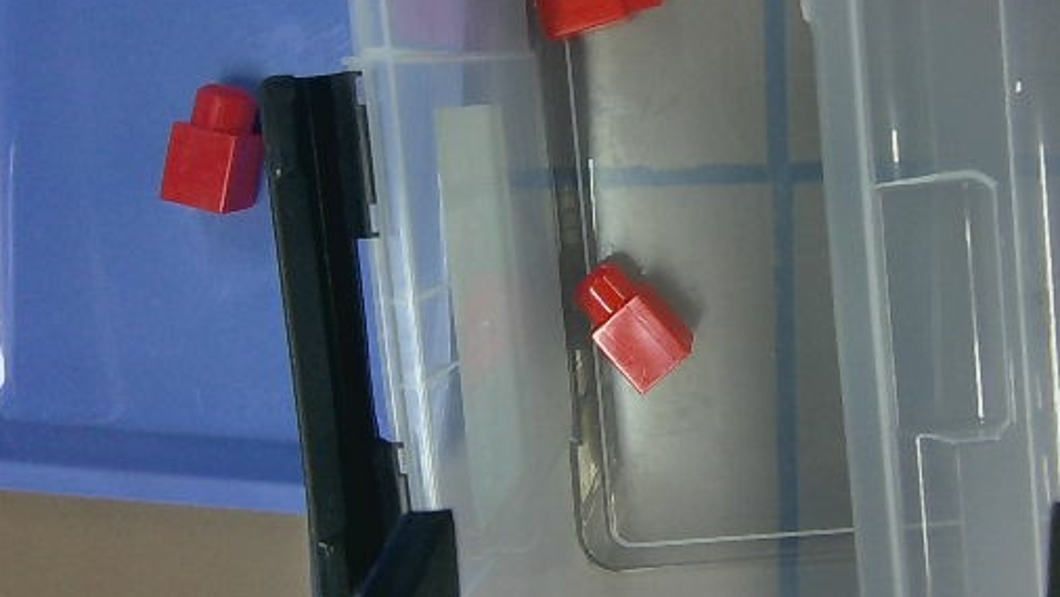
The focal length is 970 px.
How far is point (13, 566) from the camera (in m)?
0.50
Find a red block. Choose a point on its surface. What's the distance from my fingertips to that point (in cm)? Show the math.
Where the fingertips would meet: pixel (747, 526), depth ≈ 16.0 cm
Red block: pixel (212, 168), depth ≈ 44.3 cm
Ahead = object depth − fingertip depth = 44.3 − 16.0 = 28.3 cm
Right of the fingertips ≈ -22.2 cm
Down from the fingertips ≈ -6.2 cm
Distance = √(ahead² + right² + down²) = √(28.3² + (-22.2)² + (-6.2)²) = 36.5 cm
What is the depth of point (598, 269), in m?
0.46
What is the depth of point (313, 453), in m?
0.30
